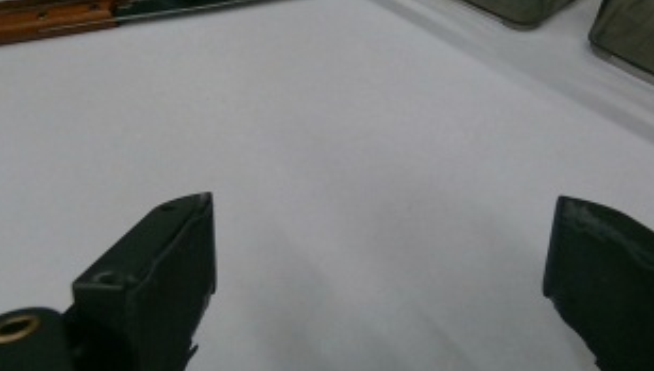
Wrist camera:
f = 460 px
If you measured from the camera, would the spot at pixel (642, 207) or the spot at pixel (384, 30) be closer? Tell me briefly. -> The spot at pixel (642, 207), by the look of it.
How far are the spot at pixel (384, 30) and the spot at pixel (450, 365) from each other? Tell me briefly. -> ~0.160 metres
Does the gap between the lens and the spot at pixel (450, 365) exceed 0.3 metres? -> No.
